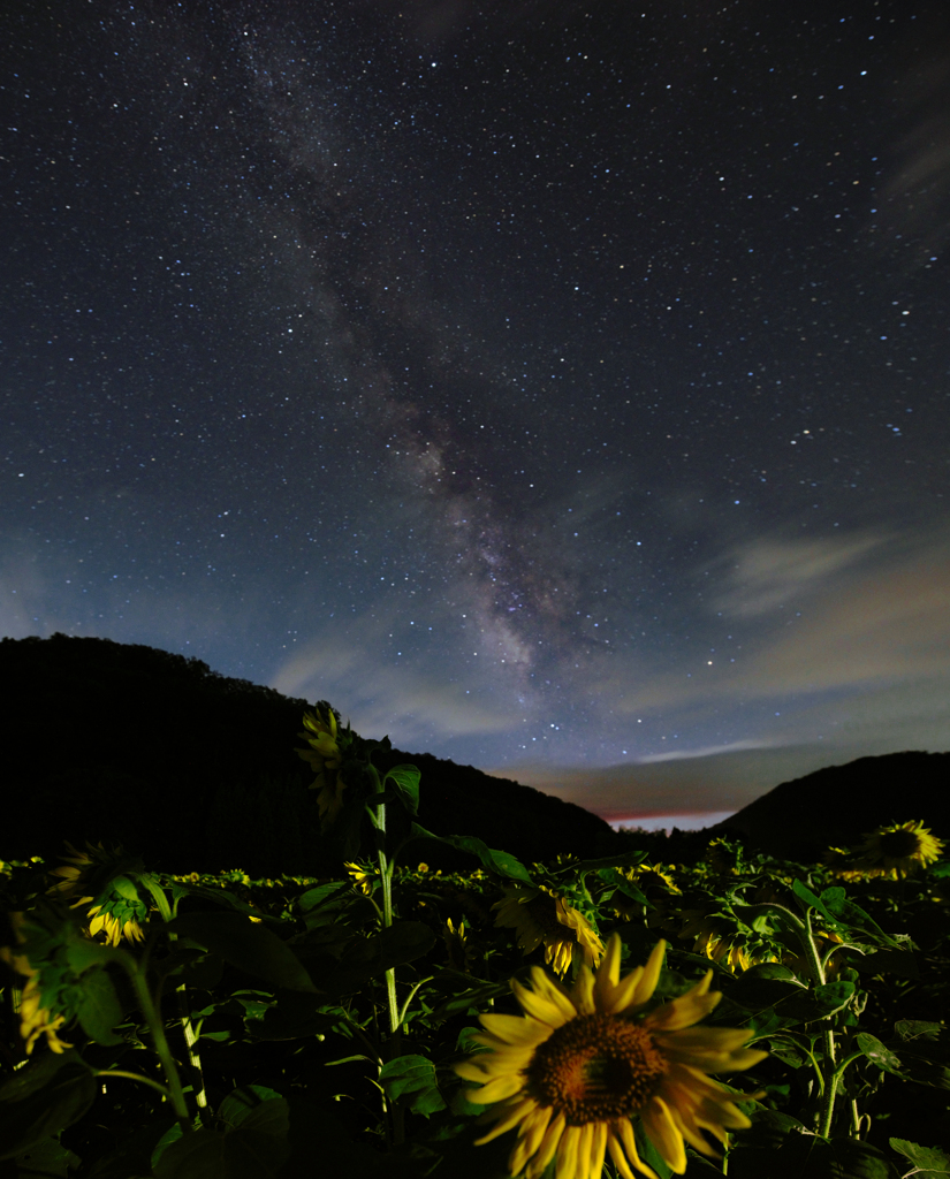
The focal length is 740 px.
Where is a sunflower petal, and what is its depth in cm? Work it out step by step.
Pixel: (663, 1134)
Opposite edges: (650, 1098), (682, 1173)
Apparent size = √((682 − 650)² + (1173 − 1098)²) = 82 px
Actual size ≈ 6.0 cm
Distance from the camera = focal length × actual size / apparent size = 740 × 6.0 / 82 = 54.1 cm
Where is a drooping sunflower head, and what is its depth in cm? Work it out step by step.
Pixel: (327, 759)
Opposite edges: (321, 705), (332, 824)
Apparent size = √((332 − 321)² + (824 − 705)²) = 120 px
Actual size ≈ 18.8 cm
Distance from the camera = focal length × actual size / apparent size = 740 × 18.8 / 120 = 115.9 cm
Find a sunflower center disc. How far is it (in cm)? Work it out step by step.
Pixel: (597, 1069)
Opposite edges: (530, 1079), (662, 1058)
Apparent size = √((662 − 530)² + (1079 − 1058)²) = 134 px
Actual size ≈ 10.3 cm
Distance from the camera = focal length × actual size / apparent size = 740 × 10.3 / 134 = 56.9 cm
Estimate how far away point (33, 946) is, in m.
0.468
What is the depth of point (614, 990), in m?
0.562
